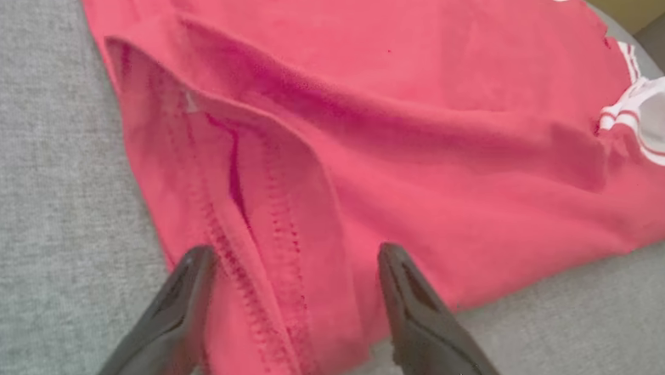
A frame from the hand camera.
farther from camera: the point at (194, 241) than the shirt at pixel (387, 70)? No.
